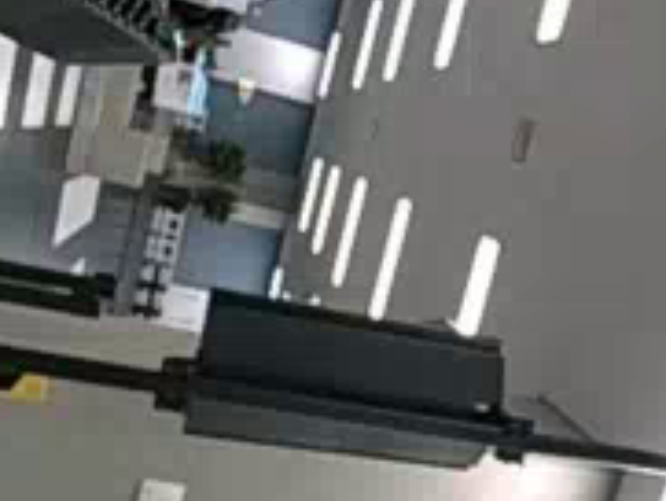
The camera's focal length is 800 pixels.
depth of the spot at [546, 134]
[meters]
4.004

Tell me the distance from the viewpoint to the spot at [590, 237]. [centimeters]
327.1

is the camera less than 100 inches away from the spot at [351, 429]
Yes.

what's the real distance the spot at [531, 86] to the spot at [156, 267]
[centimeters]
771.0

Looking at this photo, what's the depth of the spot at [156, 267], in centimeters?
1118.0

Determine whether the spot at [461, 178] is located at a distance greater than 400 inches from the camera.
No.

